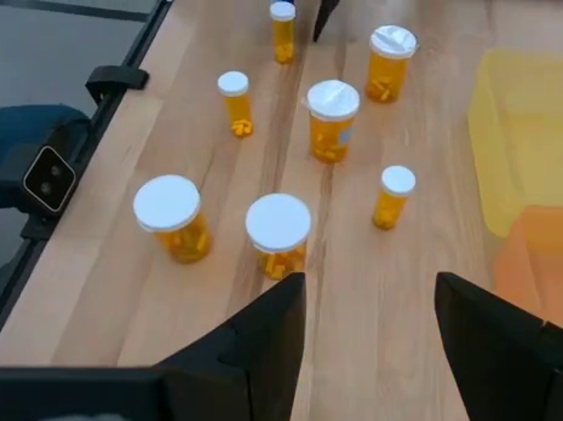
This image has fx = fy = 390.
What would a ruler say the small bottle near (x=167, y=199) is, lengthwise? 0.073 m
Which is nearer to the camera, would you say: the small-capped bottle near (x=231, y=82) or the small bottle near (x=167, y=199)? the small bottle
What does the small bottle near (x=167, y=199) measure across? 0.042 m
Please determine how far apart the small bottle near (x=167, y=199) and the small-capped bottle near (x=231, y=82) are. 0.131 m
